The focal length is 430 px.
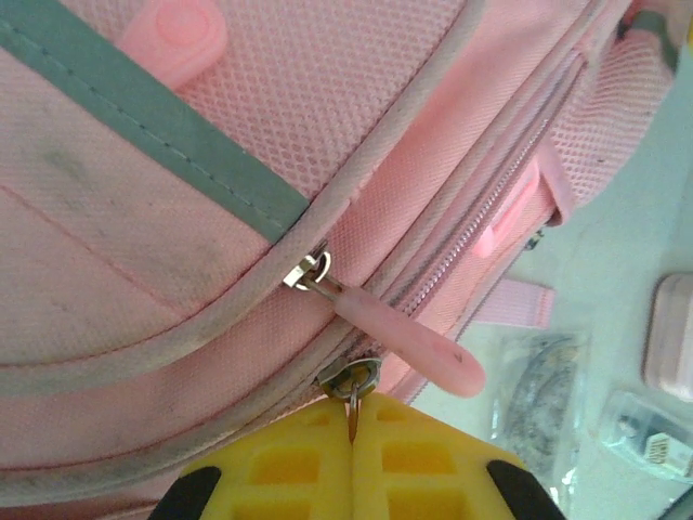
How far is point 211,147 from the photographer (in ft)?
0.239

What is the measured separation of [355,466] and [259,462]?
0.050 ft

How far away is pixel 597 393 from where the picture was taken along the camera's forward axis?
29.6 centimetres

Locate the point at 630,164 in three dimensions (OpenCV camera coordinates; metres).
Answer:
(0.189, -0.062, 0.281)

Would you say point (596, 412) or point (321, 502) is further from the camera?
point (596, 412)

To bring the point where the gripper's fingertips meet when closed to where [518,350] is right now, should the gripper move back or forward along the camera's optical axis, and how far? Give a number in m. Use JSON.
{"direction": "forward", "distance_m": 0.165}

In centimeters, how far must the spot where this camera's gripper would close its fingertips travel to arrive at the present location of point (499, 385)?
19.1

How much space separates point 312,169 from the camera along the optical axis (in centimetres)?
7.7

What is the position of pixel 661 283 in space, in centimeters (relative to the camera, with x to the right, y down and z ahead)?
(23.1, 1.9, 31.0)

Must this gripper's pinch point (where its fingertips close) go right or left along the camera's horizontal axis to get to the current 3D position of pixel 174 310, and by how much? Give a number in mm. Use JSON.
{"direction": "left", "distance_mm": 32}

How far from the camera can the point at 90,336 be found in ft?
0.243

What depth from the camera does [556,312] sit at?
26.8 cm

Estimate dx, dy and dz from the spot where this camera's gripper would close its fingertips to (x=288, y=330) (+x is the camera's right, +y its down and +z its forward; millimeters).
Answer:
(-14, -20, -7)

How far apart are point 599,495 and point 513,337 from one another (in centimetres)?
16.4

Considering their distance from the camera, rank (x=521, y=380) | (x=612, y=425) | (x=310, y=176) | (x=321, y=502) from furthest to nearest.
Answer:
(x=612, y=425) > (x=521, y=380) > (x=310, y=176) > (x=321, y=502)

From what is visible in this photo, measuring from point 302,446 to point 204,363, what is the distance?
27mm

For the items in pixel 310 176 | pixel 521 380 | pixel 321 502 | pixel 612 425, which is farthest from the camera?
pixel 612 425

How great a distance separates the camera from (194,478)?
2.39 inches

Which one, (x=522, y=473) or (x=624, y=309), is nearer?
(x=522, y=473)

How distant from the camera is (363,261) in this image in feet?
0.285

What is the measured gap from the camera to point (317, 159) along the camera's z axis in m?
0.078

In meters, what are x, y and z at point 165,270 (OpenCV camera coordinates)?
(-0.032, 0.002, 0.074)

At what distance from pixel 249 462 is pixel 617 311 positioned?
1.002ft

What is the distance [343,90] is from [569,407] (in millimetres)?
287

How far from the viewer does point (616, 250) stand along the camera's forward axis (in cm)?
28.5

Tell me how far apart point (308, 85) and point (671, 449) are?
1.266 ft

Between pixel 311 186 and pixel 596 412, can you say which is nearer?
pixel 311 186
